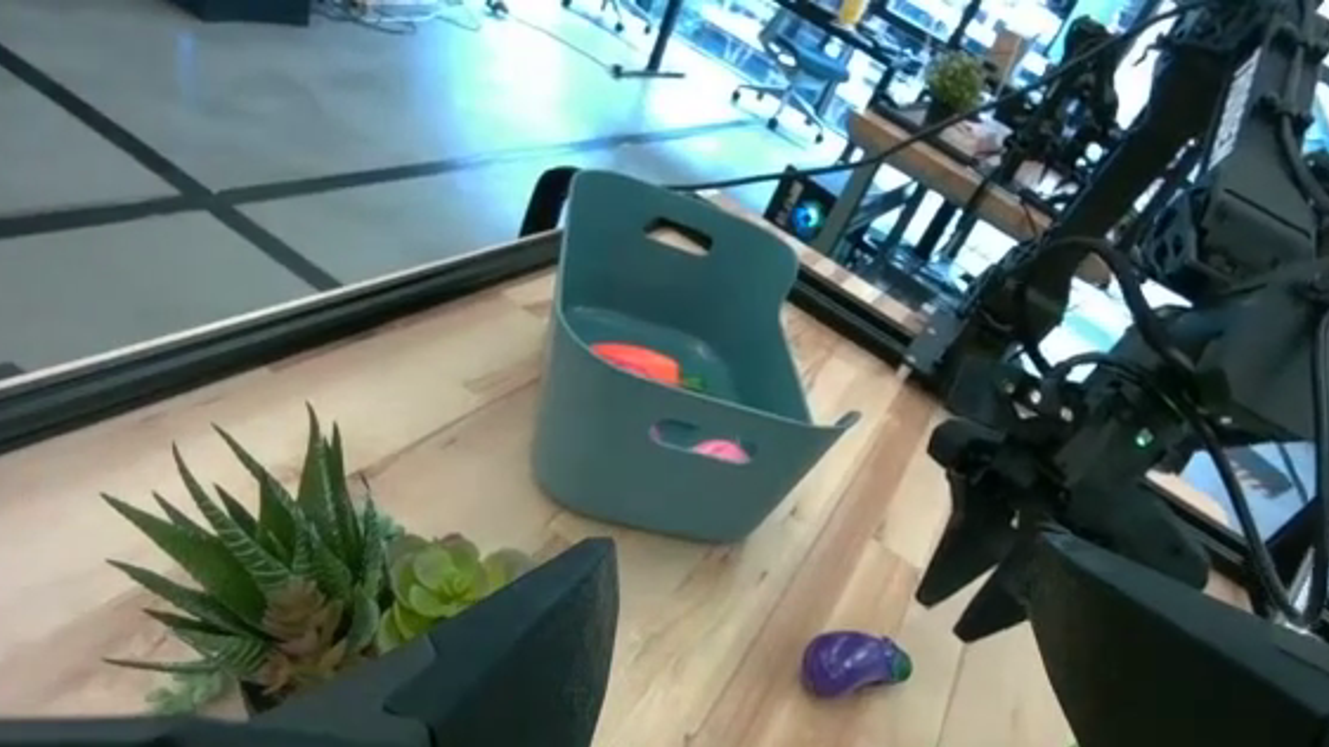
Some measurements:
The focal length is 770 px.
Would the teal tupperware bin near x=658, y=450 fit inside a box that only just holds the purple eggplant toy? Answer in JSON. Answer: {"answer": "no"}
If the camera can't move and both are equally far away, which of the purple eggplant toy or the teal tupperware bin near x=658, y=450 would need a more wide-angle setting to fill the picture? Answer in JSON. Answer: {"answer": "the teal tupperware bin"}
